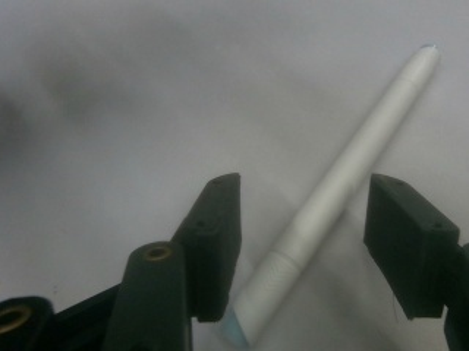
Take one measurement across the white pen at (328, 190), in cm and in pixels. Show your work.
Actual size ≈ 1.2 cm
Opposite edges: (318, 183), (346, 202)
Size in the image = sqrt((346 - 318)^2 + (202 - 183)^2) = 34 px
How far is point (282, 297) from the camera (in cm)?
9.9
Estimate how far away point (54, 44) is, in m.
0.172
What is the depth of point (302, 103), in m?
0.145
